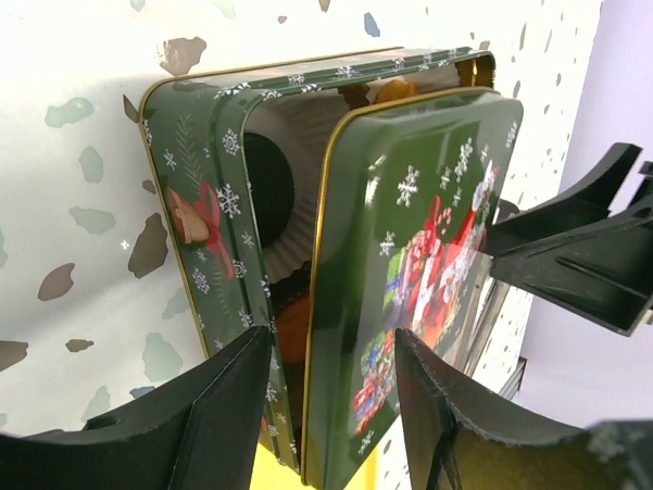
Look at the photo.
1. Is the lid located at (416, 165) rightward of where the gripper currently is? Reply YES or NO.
YES
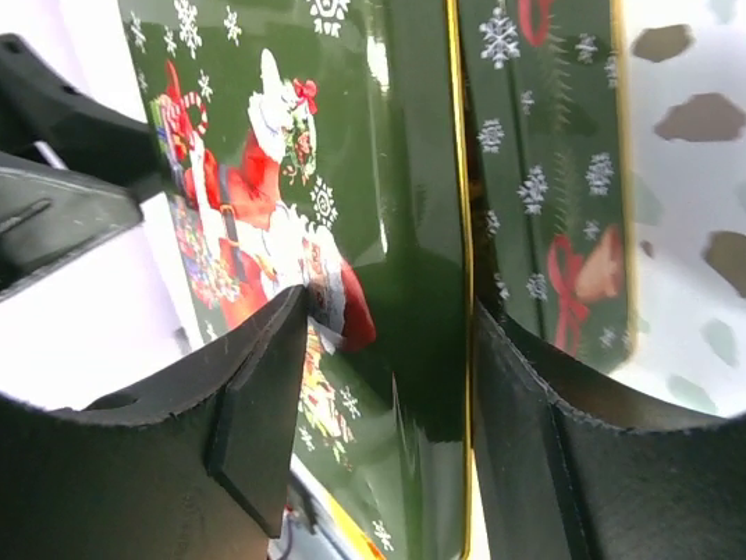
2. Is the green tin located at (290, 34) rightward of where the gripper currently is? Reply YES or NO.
NO
